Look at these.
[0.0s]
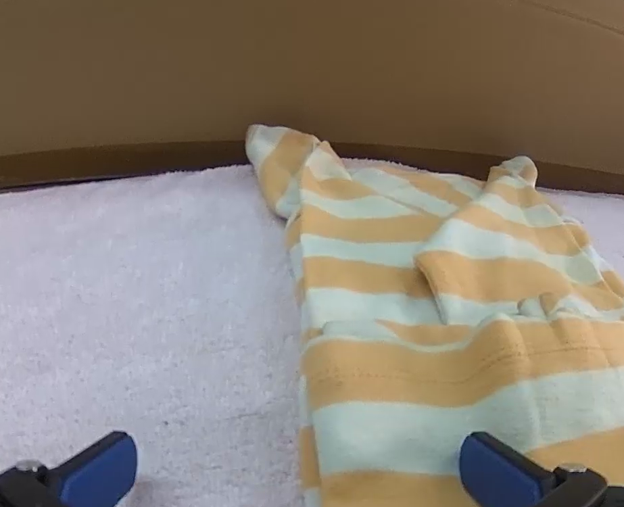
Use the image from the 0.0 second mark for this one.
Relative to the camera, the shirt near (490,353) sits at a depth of 16.6 centimeters.
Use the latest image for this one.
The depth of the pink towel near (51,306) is 22.7 centimeters.
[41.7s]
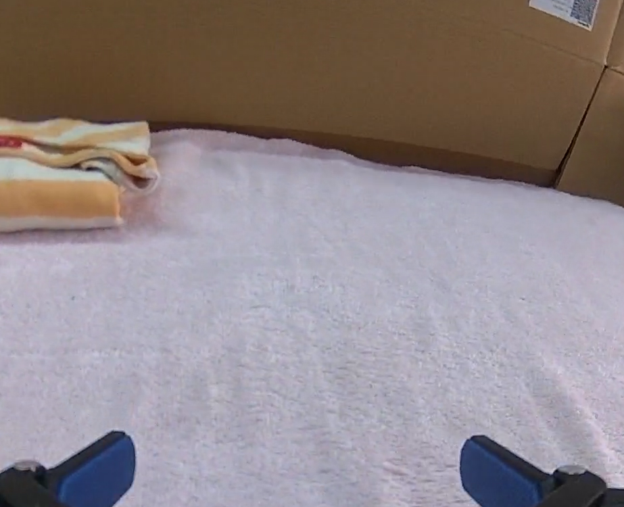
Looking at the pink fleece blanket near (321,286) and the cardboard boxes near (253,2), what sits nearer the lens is the pink fleece blanket.
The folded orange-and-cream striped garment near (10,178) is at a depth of 28.3 centimeters.
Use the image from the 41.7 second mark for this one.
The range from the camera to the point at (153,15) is 38.2 centimeters.
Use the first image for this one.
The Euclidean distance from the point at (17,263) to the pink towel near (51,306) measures 5.9 centimeters.
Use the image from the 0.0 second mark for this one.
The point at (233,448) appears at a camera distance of 16.1 centimeters.
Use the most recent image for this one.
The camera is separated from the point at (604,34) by 42.5 centimeters.
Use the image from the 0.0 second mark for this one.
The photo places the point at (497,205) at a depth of 30.1 centimeters.
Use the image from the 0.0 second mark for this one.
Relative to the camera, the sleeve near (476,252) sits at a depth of 24.4 centimeters.
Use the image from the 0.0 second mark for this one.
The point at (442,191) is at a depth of 34.6 centimeters.
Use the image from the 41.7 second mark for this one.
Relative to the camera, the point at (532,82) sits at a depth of 45.4 centimeters.
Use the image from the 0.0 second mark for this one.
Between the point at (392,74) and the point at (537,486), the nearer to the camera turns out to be the point at (537,486).
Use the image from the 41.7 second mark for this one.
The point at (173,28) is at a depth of 39.2 centimeters.
